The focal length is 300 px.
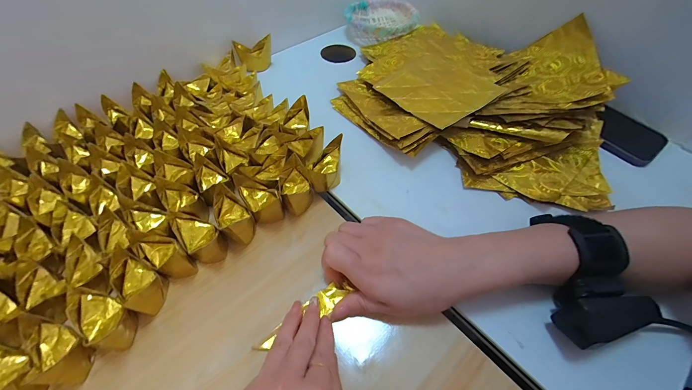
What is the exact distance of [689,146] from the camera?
0.367m

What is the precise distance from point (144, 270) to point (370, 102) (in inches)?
12.79

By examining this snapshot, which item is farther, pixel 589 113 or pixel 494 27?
pixel 494 27

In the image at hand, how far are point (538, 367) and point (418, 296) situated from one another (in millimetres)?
108

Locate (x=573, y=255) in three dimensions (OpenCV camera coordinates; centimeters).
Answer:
(17.4, 4.6, 22.5)

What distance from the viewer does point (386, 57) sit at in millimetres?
453

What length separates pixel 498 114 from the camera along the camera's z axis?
14.41 inches

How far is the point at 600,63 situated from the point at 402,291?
38.1cm

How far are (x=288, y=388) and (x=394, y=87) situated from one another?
0.363 meters

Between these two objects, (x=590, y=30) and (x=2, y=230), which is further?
(x=590, y=30)

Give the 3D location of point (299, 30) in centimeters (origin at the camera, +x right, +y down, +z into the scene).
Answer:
(-11.0, -38.8, 69.5)

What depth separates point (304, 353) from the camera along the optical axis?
21.1 centimetres

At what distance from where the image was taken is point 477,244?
237 mm

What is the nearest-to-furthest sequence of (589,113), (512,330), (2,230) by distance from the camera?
(512,330)
(2,230)
(589,113)

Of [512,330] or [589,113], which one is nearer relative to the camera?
[512,330]

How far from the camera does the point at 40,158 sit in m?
0.324

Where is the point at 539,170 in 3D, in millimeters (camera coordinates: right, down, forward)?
(224, -28, 341)

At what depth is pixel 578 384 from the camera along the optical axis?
0.224m

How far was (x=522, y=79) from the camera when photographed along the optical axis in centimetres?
40.1

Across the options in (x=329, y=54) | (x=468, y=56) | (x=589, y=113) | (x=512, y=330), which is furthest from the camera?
(x=329, y=54)

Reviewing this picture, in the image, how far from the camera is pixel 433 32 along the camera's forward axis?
1.644 feet

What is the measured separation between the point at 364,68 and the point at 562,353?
0.411 meters

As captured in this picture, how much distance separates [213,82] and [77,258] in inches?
10.86
